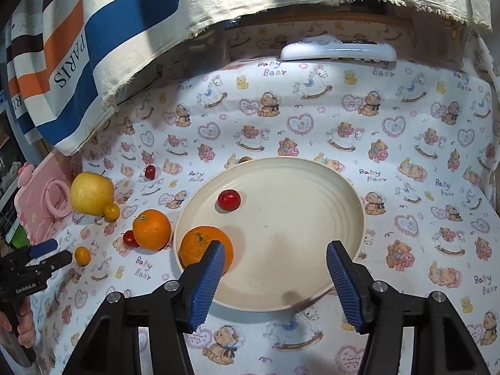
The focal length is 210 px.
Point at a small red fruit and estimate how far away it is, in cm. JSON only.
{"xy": [229, 200], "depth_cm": 23.7}
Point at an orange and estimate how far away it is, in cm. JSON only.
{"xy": [152, 225], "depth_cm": 20.5}
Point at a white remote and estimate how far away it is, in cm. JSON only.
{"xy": [317, 47], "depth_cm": 20.1}
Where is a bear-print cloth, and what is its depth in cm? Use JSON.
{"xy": [407, 130], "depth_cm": 24.5}
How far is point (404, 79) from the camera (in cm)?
19.9
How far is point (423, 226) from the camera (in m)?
0.203
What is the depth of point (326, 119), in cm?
26.2
